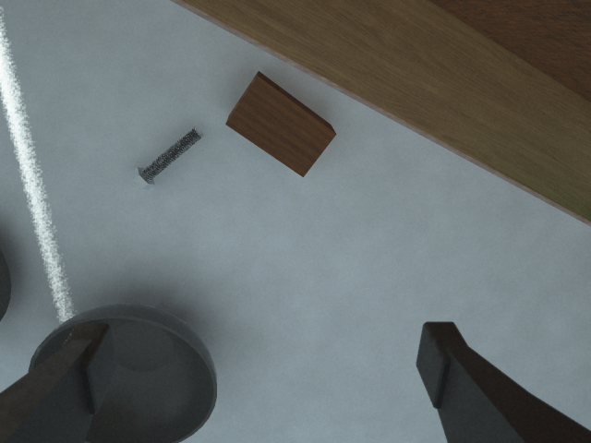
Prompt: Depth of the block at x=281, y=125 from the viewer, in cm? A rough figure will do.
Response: Roughly 30 centimeters from the viewpoint.

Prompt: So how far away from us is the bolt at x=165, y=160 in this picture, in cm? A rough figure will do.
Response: It's 33 centimeters away.

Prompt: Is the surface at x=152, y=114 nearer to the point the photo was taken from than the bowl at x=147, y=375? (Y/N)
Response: Y

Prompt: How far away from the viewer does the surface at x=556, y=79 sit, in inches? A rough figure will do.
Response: Roughly 45 inches from the viewpoint.

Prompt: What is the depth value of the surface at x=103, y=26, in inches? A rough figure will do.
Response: Roughly 12 inches from the viewpoint.

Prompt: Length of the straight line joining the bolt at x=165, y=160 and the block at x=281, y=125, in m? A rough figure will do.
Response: About 0.09 meters.

